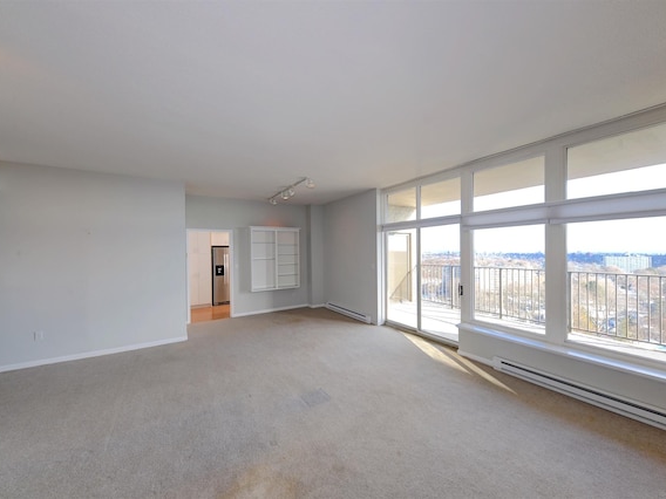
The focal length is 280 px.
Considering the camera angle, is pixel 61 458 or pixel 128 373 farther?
pixel 128 373

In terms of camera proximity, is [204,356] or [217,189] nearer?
[204,356]

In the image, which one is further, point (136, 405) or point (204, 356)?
point (204, 356)

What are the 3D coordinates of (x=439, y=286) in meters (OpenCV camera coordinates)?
(1.94, 0.67, 5.03)

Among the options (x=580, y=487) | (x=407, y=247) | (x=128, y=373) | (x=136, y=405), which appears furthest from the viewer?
(x=407, y=247)

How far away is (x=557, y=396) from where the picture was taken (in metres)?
2.74

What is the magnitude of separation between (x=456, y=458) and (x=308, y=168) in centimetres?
368

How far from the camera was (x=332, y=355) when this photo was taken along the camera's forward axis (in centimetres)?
403

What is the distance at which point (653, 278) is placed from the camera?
2.43 metres

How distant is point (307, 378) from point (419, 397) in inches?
50.1

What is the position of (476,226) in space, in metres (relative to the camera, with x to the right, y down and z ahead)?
(2.00, -0.32, 3.80)

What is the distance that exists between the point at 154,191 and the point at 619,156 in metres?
6.14

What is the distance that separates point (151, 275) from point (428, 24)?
199 inches

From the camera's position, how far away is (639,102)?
7.27ft

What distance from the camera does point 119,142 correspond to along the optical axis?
3.22m

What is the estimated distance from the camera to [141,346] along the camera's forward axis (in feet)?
15.3

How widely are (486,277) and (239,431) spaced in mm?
3491

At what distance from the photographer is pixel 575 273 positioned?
9.55ft

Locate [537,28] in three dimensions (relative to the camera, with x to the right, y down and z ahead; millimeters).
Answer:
(1124, -1210, 1485)

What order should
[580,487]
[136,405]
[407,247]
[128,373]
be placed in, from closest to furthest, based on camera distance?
[580,487] < [136,405] < [128,373] < [407,247]

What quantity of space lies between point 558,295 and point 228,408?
365 centimetres

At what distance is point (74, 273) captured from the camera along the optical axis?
431 cm

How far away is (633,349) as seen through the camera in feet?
8.35
